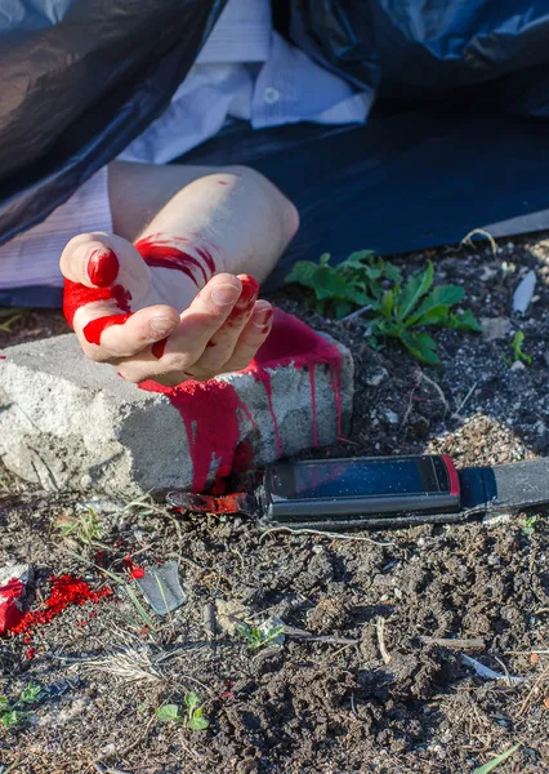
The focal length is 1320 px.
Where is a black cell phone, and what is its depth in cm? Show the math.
Location: (358, 490)
Endpoints: (258, 496), (459, 485)
Size in the image = √((459 − 258)² + (496 − 485)²) = 201 px
Actual size ≈ 10.9 cm
Distance from the camera = focal length × actual size ÷ size in the image = 1320 × 10.9 ÷ 201 = 71.6 cm
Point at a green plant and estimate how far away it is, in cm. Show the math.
Location: (384, 299)
Endpoints: (294, 268), (477, 330)
Size in the image = √((477 − 294)² + (330 − 268)²) = 193 px
Actual size ≈ 12.3 cm
Distance from the camera = focal length × actual size ÷ size in the image = 1320 × 12.3 ÷ 193 = 84.1 cm
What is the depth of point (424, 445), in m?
0.771
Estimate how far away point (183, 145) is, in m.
1.004
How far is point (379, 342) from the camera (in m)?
0.832
